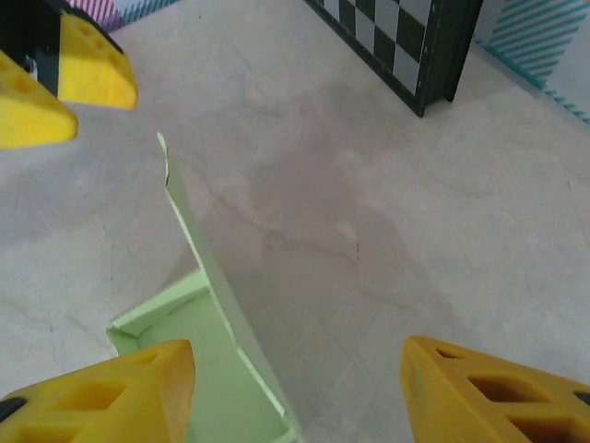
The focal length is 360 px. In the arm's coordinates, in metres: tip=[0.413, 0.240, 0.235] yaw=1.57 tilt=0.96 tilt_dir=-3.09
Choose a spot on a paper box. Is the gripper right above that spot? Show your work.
Paper box: pixel (241, 406)
Spot straight below the gripper: (318, 399)
Error right in the picture ≈ -0.063 m
Error up in the picture ≈ -0.004 m
Picture right, in the arm's axes = (cos(yaw), sin(yaw)) = (cos(1.57), sin(1.57)) = (0.001, 1.000)
Picture up, in the arm's axes = (-sin(yaw), cos(yaw)) = (-1.000, 0.001)
Move = error right × picture right + error up × picture up = -0.063 × (0.001, 1.000) + (-0.004) × (-1.000, 0.001) = (0.004, -0.063) m
Goal = tip + move = (0.413, 0.240) + (0.004, -0.063) = (0.417, 0.177) m
Length of the move = √(0.004² + (-0.063)²) = 0.063 m
Lined up (within 0.02 m)? 0.063 ≥ 0.02, so no
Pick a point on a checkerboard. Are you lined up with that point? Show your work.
Checkerboard: pixel (396, 34)
Spot straight below the gripper: (318, 399)
Error right in the picture ≈ 0.097 m
Error up in the picture ≈ 0.327 m
Picture right, in the arm's axes = (cos(yaw), sin(yaw)) = (cos(1.57), sin(1.57)) = (0.001, 1.000)
Picture up, in the arm's axes = (-sin(yaw), cos(yaw)) = (-1.000, 0.001)
Move = error right × picture right + error up × picture up = 0.097 × (0.001, 1.000) + 0.327 × (-1.000, 0.001) = (-0.327, 0.097) m
Goal = tip + move = (0.413, 0.240) + (-0.327, 0.097) = (0.086, 0.337) m
Length of the move = √((-0.327)² + 0.097²) = 0.341 m
Lined up (within 0.02 m)? 0.341 ≥ 0.02, so no
